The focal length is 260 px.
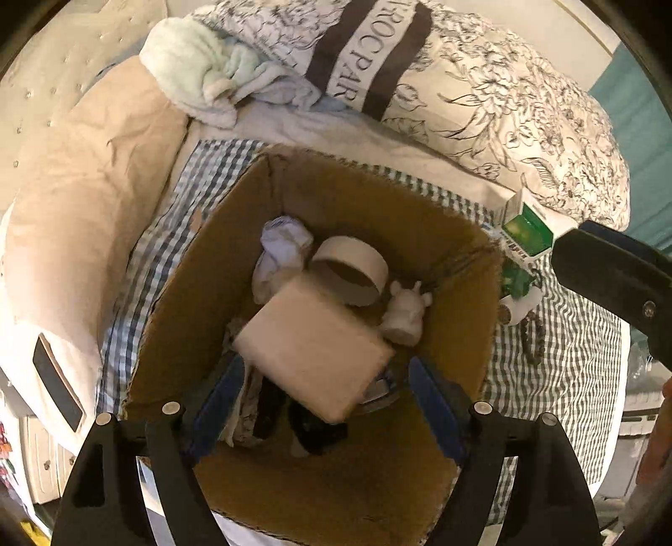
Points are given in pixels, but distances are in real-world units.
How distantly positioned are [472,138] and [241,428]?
0.510 m

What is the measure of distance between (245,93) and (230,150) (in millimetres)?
126

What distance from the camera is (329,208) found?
0.239m

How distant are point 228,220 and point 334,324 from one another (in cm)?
11.8

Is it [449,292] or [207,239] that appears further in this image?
[449,292]

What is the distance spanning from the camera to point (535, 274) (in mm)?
359

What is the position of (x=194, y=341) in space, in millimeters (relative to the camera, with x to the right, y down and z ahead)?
(-116, 49, 195)

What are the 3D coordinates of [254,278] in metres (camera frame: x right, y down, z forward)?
(-0.082, -0.006, 0.272)

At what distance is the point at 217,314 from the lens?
22.8cm

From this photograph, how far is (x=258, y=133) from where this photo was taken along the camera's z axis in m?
0.376

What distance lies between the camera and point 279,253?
26.2cm

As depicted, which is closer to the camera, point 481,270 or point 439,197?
point 481,270

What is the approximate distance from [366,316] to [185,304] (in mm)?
194

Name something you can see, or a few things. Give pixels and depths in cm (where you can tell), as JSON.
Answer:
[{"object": "carton", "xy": [189, 294], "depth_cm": 17.1}, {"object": "white cloth", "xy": [282, 256], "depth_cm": 26.3}, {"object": "tan box", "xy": [313, 351], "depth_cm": 19.9}, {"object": "tape roll", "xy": [351, 269]}]

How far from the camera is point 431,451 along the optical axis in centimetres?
16.2

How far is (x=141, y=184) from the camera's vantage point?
268 mm

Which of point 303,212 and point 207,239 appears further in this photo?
point 303,212

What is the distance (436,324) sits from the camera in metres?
0.256
